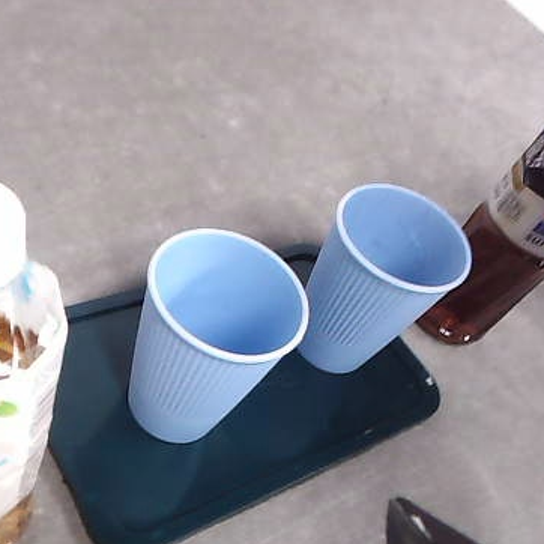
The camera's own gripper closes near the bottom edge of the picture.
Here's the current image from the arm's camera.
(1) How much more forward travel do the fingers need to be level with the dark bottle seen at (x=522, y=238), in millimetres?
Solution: Approx. 333 millimetres.
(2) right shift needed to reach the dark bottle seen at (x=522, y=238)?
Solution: yes
